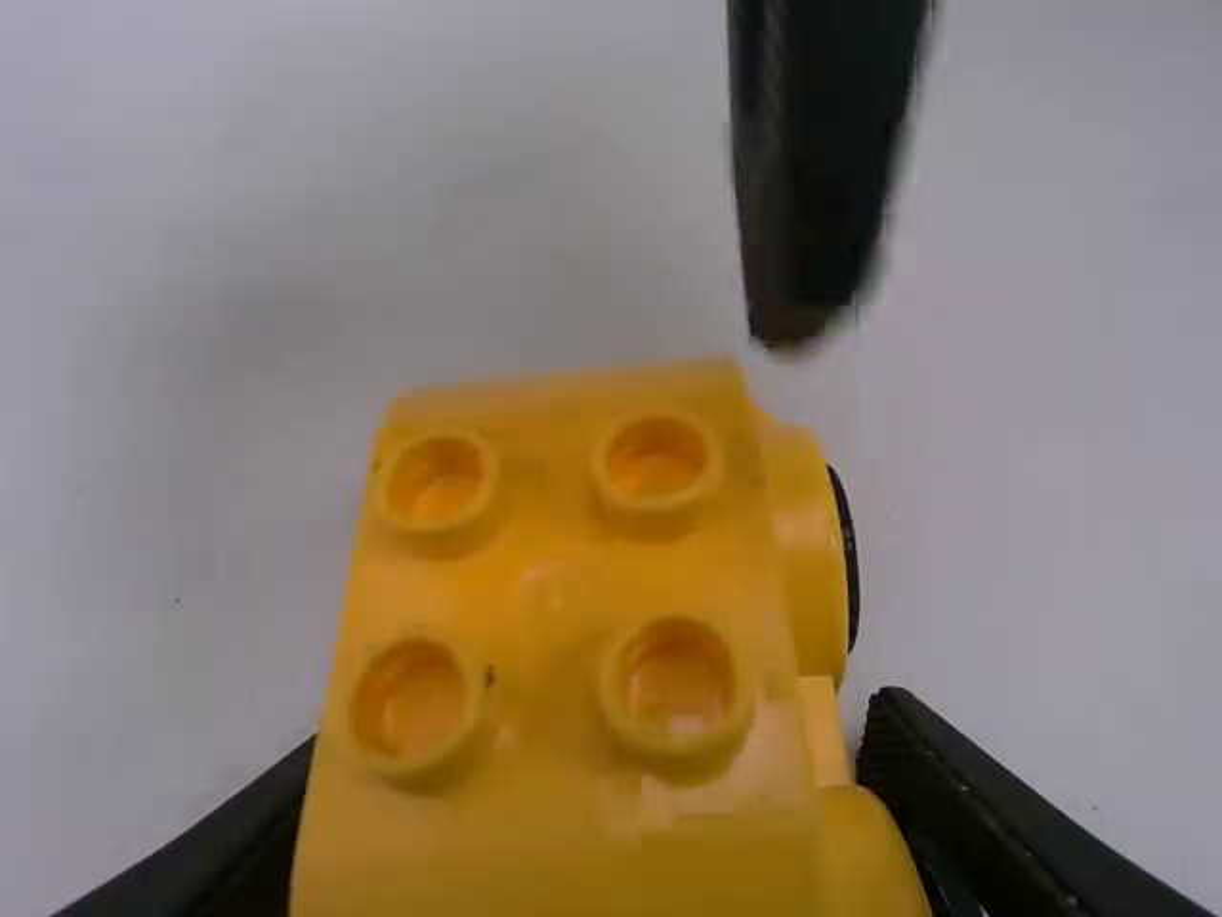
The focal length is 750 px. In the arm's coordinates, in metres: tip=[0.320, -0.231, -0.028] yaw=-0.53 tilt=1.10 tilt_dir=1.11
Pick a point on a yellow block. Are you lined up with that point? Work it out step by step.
Yellow block: pixel (545, 669)
Going straight down, the gripper lands at: (631, 736)
Gap right in the image ≈ 0.000 m
Gap up in the image ≈ -0.010 m, ignoring height (the point only appears above the landing spot because of the viewpoint)
Image right, in the arm's axes = (cos(yaw), sin(yaw)) = (cos(-0.53), sin(-0.53)) = (0.863, -0.506)
Image up, in the arm's axes = (-sin(yaw), cos(yaw)) = (0.506, 0.863)
Move = gap right · image right + gap up · image up = 0.000 · (0.863, -0.506) + (-0.010) · (0.506, 0.863) = (-0.005, -0.009) m
Target = tip + move = (0.320, -0.231) + (-0.005, -0.009) = (0.315, -0.240) m
Length of the move = √((-0.005)² + (-0.009)²) = 0.010 m
Lined up (within 0.02 m)? 0.010 < 0.02, so yes
